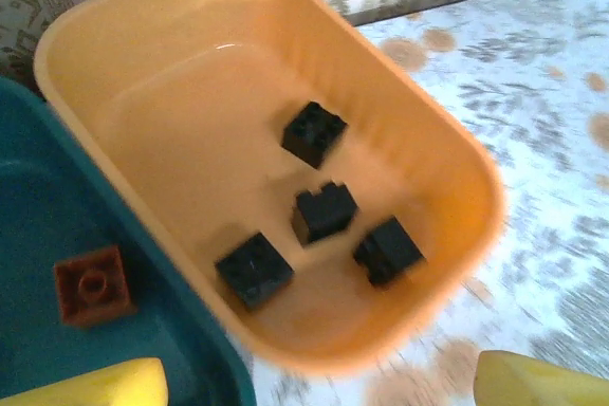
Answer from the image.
**Splitting the image down the middle, would the left piece hold more or less of the orange-red lego near [93, 283] than the right piece?**
More

**For the slowest grab of the orange tray near [77, 24], should the gripper parked at the left or right edge of the picture be used?**
Right

